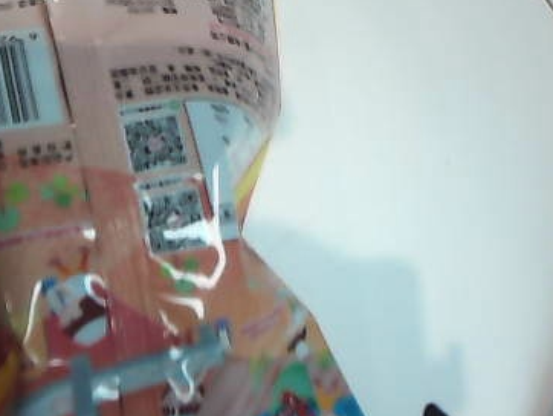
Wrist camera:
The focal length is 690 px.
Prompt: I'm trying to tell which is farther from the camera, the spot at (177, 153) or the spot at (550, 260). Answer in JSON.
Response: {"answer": "spot at (550, 260)"}

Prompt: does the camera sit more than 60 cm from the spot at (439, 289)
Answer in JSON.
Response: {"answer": false}

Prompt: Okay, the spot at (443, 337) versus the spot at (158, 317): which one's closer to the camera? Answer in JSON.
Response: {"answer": "spot at (158, 317)"}

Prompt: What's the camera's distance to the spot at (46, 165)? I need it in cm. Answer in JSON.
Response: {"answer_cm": 13.2}

